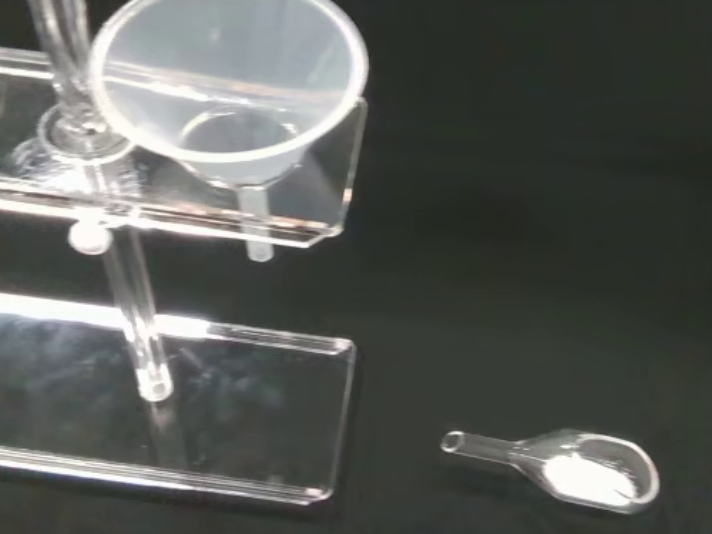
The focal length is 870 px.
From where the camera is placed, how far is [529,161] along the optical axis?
0.600m

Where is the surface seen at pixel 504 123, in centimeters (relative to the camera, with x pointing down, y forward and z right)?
(-10.5, 62.6, 10.8)

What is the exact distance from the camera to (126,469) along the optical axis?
437 millimetres

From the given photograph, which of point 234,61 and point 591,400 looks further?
point 591,400

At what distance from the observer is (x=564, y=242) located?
0.552 metres

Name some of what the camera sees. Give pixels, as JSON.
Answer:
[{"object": "transparent acrylic stand", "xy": [144, 399]}]

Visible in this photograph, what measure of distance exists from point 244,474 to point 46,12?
0.242 m

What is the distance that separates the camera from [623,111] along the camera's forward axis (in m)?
0.642

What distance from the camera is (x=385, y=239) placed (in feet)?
1.793

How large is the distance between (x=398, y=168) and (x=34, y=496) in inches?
11.85

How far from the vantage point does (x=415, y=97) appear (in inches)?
25.23

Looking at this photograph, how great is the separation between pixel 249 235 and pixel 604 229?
1.062 ft

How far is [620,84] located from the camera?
2.173ft

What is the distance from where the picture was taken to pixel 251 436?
0.451 metres

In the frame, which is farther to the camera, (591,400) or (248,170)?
(591,400)

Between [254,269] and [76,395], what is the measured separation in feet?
0.406

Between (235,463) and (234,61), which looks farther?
(235,463)

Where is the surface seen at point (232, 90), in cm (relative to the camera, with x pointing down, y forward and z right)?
(-6.6, 32.5, -4.6)
